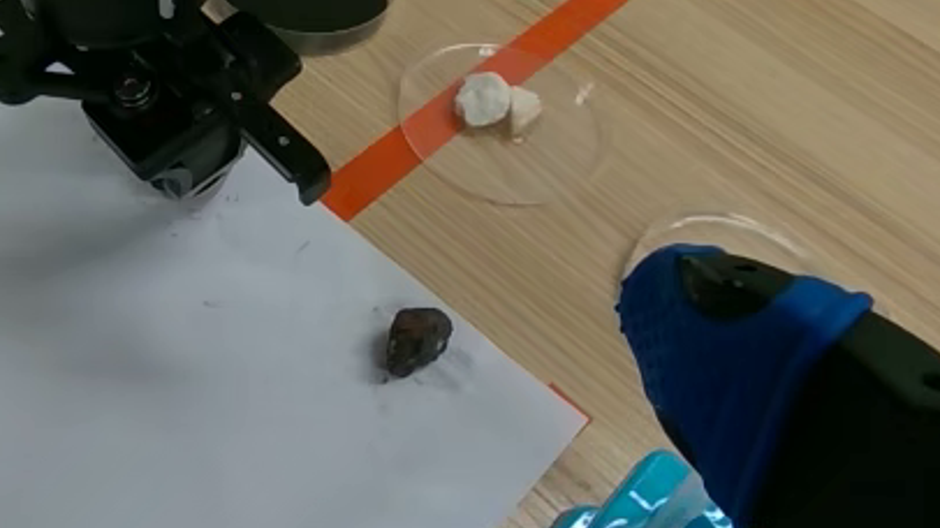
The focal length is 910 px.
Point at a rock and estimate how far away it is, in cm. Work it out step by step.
Pixel: (420, 332)
Edge pixels: (387, 342), (448, 342)
Apparent span = 448 − 387 = 61 px
Real span ≈ 2.0 cm
Distance = focal length × real span / apparent span = 910 × 2.0 / 61 = 29.8 cm
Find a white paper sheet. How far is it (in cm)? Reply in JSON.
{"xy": [133, 524], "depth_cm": 27.4}
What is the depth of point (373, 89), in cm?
39.1
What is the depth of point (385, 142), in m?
0.38
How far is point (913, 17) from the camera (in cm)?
47.4
